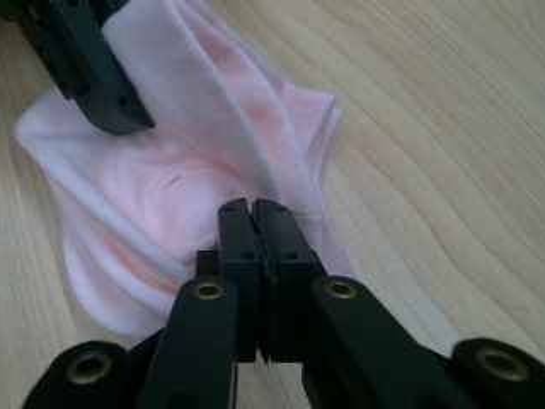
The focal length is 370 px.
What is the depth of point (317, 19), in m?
0.17
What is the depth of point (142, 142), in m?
0.11
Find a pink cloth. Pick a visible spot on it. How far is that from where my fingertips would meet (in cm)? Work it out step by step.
Where the fingertips would meet: pixel (248, 225), depth ≈ 11.2 cm
Pink cloth: pixel (235, 144), depth ≈ 9.6 cm
Forward = object depth − fingertip depth = 9.6 − 11.2 = -1.6 cm
Right of the fingertips ≈ -0.4 cm
Down from the fingertips ≈ -2.2 cm
Total distance = √(forward² + right² + down²) = √((-1.6)² + (-0.4)² + (-2.2)²) = 2.7 cm
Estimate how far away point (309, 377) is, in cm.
6.8
